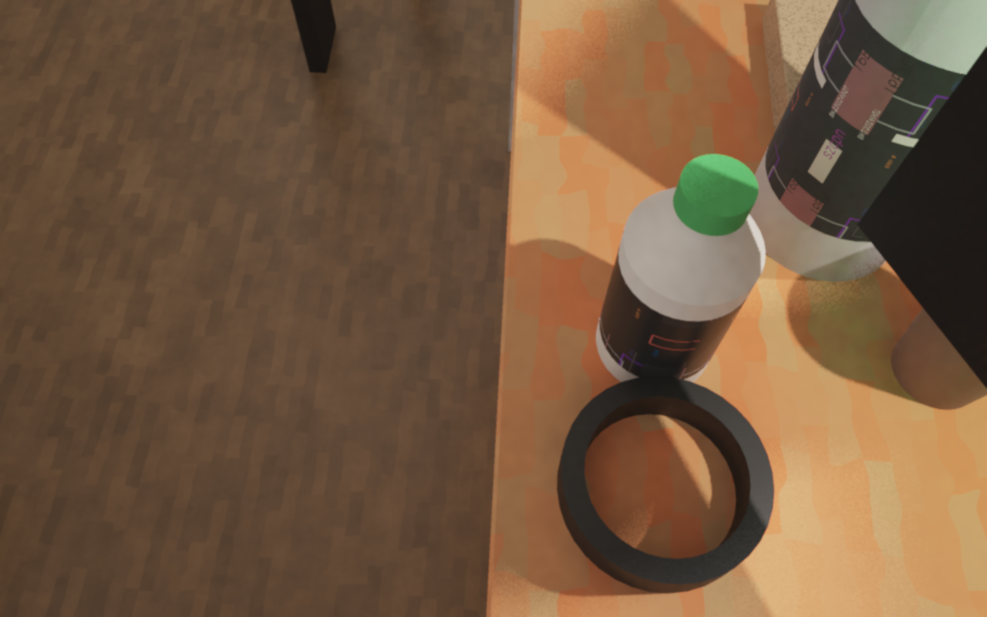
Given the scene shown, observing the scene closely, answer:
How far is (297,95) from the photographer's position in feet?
5.78

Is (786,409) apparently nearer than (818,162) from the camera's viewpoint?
No

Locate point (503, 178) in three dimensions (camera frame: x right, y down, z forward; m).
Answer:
(0.020, -0.274, 1.655)

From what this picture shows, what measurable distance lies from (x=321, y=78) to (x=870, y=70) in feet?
5.30

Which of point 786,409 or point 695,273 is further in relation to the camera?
point 786,409

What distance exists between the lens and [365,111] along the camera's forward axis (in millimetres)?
1740

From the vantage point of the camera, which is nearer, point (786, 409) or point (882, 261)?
point (786, 409)

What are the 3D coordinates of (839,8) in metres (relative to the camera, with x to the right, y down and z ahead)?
(0.150, -0.130, 0.340)

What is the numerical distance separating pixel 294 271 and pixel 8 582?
0.70 meters

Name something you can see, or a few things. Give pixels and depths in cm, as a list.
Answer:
- bottle [682,273]: 31.8 cm

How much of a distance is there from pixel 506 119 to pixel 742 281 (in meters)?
1.47

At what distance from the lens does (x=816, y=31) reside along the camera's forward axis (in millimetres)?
497

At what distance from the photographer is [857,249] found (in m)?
0.41

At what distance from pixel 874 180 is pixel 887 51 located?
6.9 centimetres

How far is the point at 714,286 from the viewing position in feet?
1.05

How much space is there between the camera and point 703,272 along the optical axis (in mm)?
316

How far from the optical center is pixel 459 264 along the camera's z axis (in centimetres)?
155.1

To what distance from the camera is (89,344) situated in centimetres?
145.9
